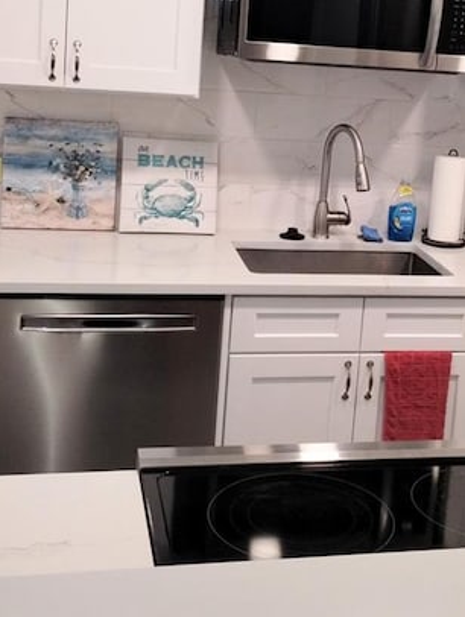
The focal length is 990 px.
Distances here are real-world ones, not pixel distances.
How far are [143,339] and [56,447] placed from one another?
0.38 meters

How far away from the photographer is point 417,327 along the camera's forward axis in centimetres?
295

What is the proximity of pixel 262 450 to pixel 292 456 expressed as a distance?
0.05 metres

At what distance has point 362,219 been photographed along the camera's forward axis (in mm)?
3457

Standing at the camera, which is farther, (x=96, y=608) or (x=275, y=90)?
(x=275, y=90)

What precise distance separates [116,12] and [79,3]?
106 millimetres

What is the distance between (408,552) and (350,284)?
164cm

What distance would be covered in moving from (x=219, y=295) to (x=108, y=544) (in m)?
1.53

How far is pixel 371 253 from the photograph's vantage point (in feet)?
10.9

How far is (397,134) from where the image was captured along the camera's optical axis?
3402 millimetres

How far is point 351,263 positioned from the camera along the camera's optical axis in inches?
131

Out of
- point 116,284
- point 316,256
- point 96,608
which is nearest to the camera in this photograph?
point 96,608

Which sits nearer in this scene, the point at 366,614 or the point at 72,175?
the point at 366,614

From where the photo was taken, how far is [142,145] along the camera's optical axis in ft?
10.6

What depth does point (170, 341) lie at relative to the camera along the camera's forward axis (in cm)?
282

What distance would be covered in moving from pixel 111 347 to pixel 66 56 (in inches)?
33.4

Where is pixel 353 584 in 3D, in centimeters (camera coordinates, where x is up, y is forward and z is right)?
(-31, 118, 14)

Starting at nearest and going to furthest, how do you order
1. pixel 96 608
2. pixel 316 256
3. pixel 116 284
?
pixel 96 608, pixel 116 284, pixel 316 256

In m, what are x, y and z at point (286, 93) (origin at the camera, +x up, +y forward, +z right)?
(0.73, 3.31, 0.18)

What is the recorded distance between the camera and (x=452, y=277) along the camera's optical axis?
299cm

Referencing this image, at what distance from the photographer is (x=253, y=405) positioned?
2.93 m

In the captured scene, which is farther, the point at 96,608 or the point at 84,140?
the point at 84,140

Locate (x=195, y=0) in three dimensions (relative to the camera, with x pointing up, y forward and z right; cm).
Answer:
(91, 286, -11)
